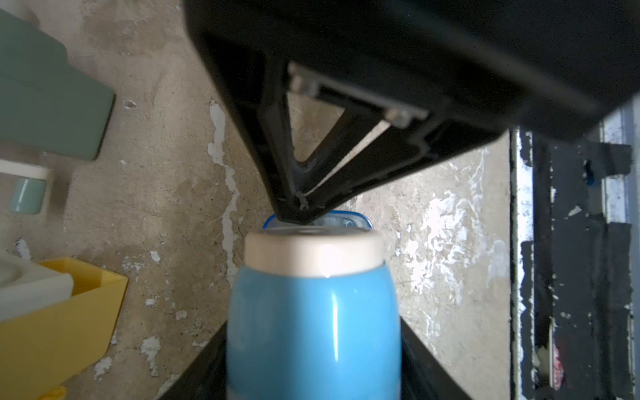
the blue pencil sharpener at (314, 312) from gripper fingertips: 48mm
